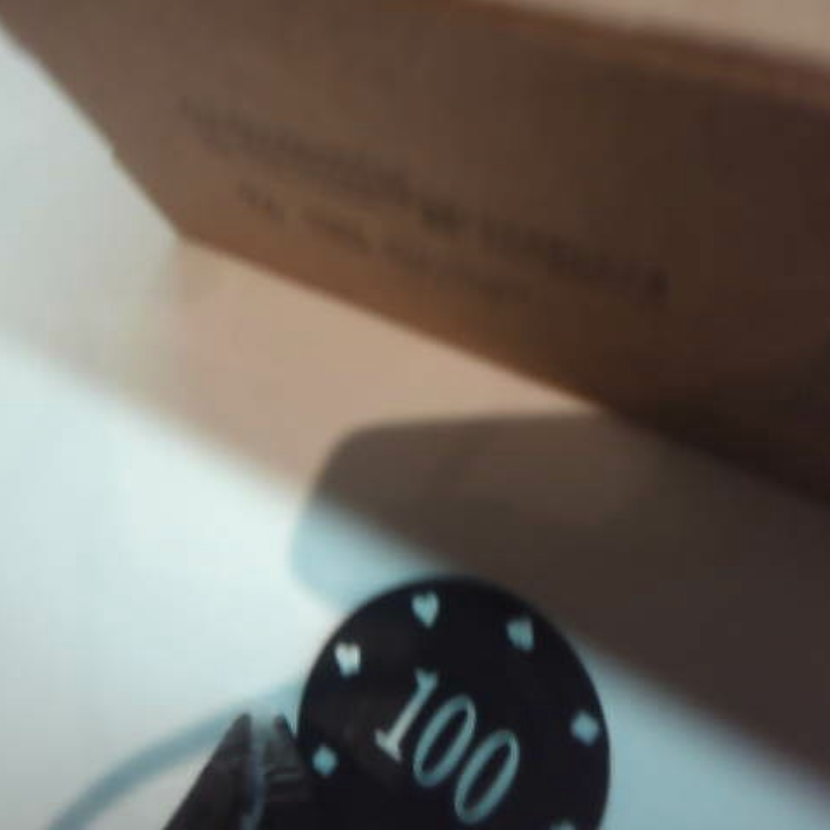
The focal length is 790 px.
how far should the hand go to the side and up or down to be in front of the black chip 2.2 cm right, 0.5 cm up
